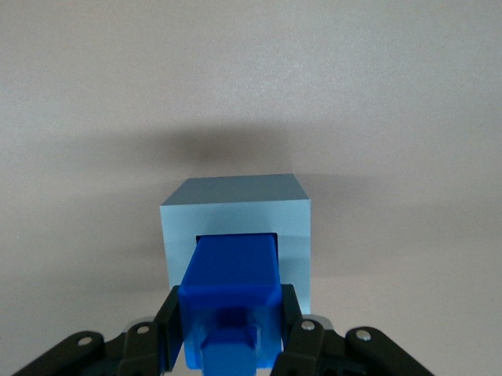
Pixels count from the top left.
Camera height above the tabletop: 0.251 metres.
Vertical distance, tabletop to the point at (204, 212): 0.077 metres.
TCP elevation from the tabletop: 0.114 metres.
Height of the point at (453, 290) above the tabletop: 0.000 metres.
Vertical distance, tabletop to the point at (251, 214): 0.077 metres.
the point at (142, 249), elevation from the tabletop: 0.000 metres.
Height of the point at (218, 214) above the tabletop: 0.077 metres.
